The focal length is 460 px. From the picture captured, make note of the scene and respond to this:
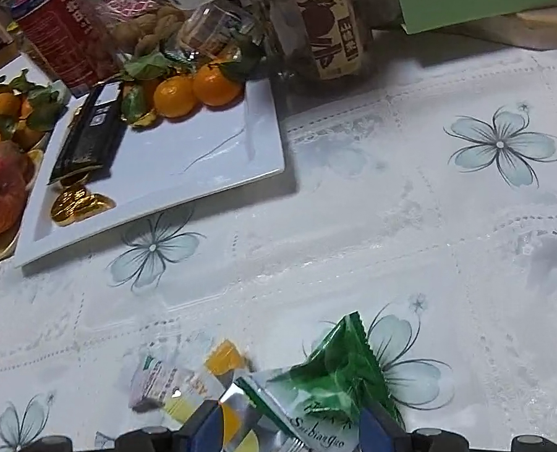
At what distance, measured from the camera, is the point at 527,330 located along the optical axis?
21.1 centimetres

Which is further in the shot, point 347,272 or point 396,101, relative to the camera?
point 396,101

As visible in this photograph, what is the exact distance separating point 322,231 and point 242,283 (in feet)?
0.197

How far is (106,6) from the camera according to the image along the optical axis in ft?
1.515

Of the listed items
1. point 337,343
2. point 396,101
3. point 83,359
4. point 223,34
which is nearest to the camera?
point 337,343

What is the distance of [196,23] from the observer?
384 mm

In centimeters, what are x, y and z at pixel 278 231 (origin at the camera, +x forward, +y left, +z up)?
(30.1, 0.0, -0.3)

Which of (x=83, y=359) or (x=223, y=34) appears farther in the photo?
(x=223, y=34)

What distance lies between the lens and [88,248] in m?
0.357

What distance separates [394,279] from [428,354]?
49 millimetres

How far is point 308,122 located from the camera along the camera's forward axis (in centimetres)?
35.2

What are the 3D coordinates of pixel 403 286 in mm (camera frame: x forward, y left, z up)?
(250, -70, -33)

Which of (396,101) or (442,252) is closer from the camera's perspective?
(442,252)

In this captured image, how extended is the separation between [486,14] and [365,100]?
12.9 centimetres

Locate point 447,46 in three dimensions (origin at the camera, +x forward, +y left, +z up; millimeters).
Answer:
(366, -145, 163)

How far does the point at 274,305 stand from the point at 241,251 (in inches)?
1.94

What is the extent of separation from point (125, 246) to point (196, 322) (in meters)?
0.101

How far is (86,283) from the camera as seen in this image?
0.333m

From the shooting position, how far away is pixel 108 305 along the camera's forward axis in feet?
1.025

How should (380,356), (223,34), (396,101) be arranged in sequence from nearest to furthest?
(380,356) → (396,101) → (223,34)

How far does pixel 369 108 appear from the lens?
0.343 m

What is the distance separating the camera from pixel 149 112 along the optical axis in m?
0.411

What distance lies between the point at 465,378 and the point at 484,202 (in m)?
0.111
